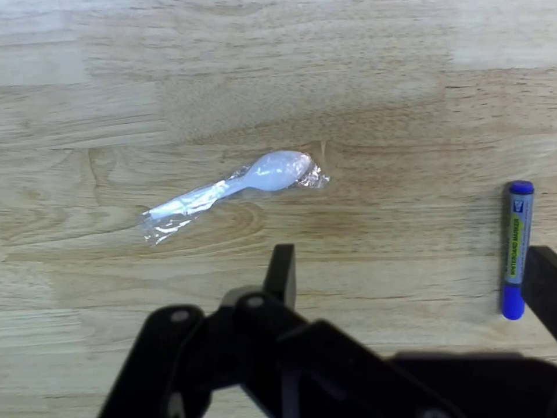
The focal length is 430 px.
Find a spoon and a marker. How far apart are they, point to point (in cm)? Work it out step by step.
Spoon: at (279, 168), depth ≈ 34.7 cm
Marker: at (522, 187), depth ≈ 34.6 cm
Offset across the image ≈ 19.8 cm
Depth offset = 34.7 − 34.6 = 0.1 cm
Total distance = √(offset across the image² + depth offset²) = √(19.8² + 0.1²) = 19.8 cm
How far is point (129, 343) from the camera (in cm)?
42.1
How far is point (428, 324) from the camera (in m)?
0.409
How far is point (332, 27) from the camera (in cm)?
32.0
